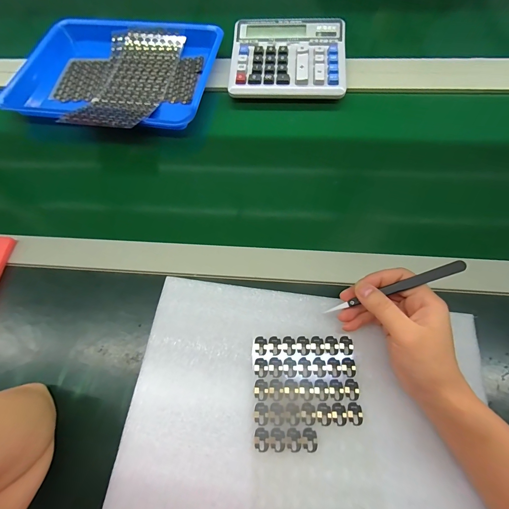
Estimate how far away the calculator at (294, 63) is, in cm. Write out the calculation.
Opposite edges: (230, 59), (345, 59)
Real size across the view ≈ 19.7 cm
Size in the image = 345 − 230 = 115 px
Focal length ≈ 280 px
Depth = focal length × real size / size in the image = 280 × 19.7 / 115 = 48.0 cm
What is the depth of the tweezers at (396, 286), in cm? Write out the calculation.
Opposite edges: (327, 310), (465, 263)
Real size across the view ≈ 13.7 cm
Size in the image = √((465 − 327)² + (310 − 263)²) = 146 px
Depth = focal length × real size / size in the image = 280 × 13.7 / 146 = 26.3 cm
